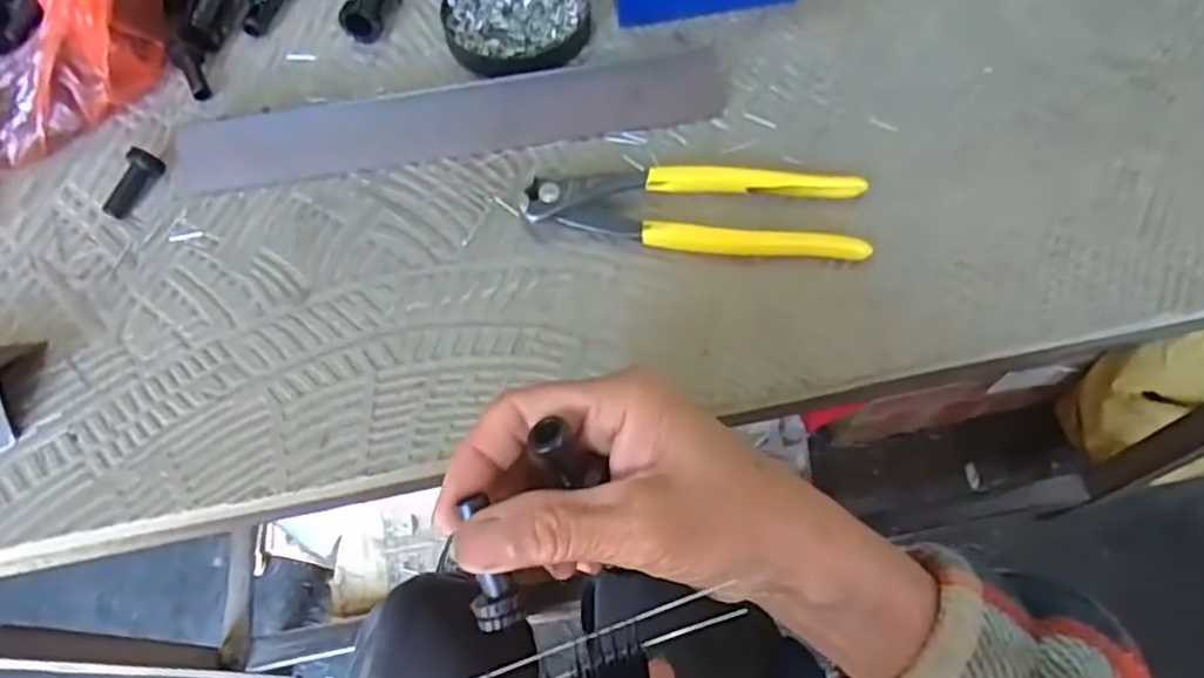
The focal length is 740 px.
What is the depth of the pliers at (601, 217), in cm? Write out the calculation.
Opposite edges: (524, 219), (862, 239)
Actual size across the view ≈ 16.5 cm
Size in the image = √((862 - 524)² + (239 - 219)²) = 339 px
Depth = focal length × actual size / size in the image = 740 × 16.5 / 339 = 36.0 cm
